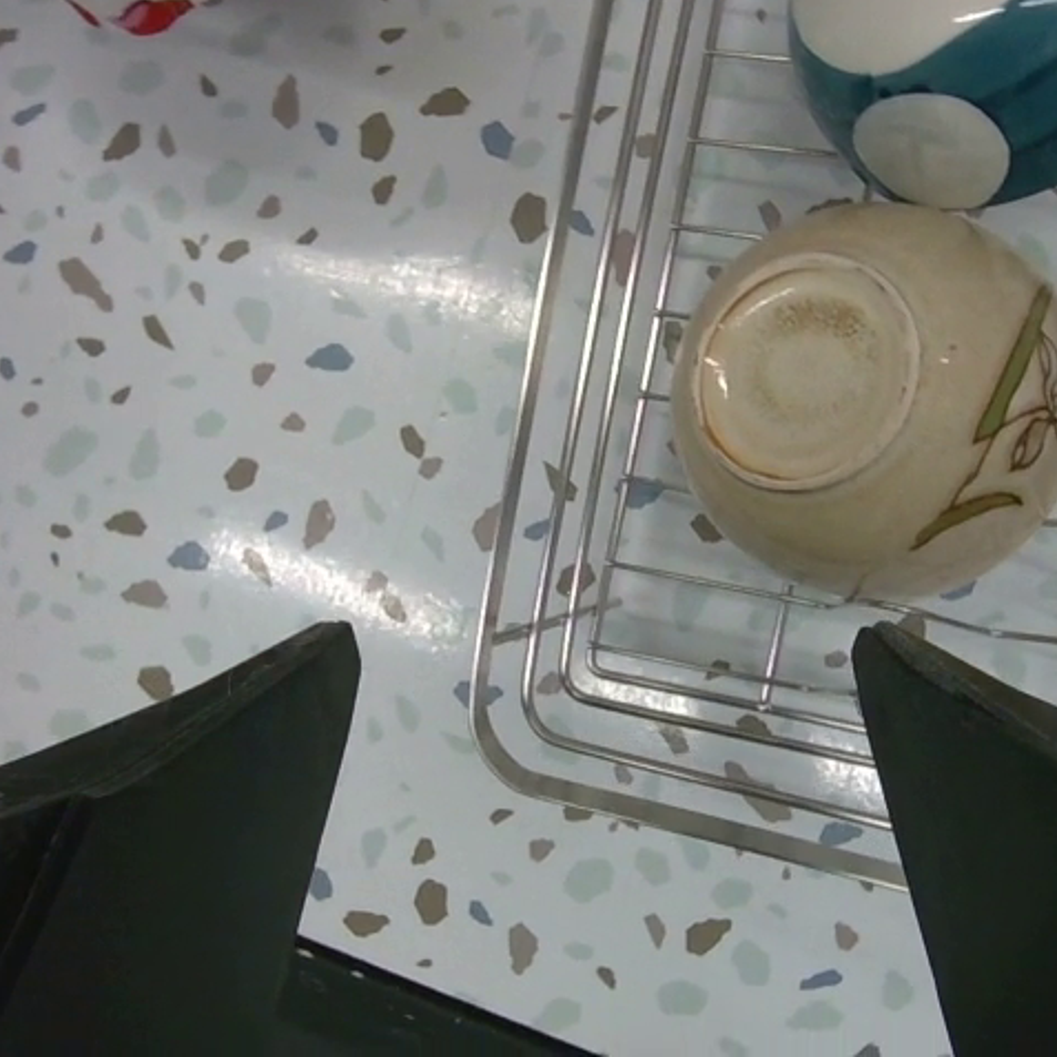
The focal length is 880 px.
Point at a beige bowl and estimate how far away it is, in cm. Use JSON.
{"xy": [880, 397], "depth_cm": 20.3}
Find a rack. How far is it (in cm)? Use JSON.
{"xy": [663, 685], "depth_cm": 33.4}
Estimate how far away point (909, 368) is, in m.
0.20
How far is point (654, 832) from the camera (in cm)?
33.7
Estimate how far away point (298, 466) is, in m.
0.35
